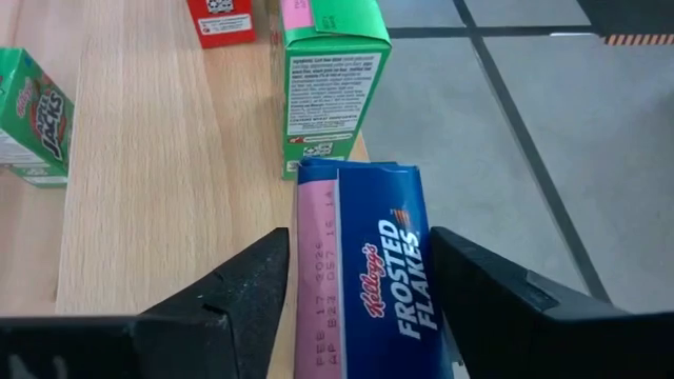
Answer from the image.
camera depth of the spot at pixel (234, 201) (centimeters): 22.4
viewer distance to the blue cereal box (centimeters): 9.3
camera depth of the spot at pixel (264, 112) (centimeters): 25.7
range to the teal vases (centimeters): not visible
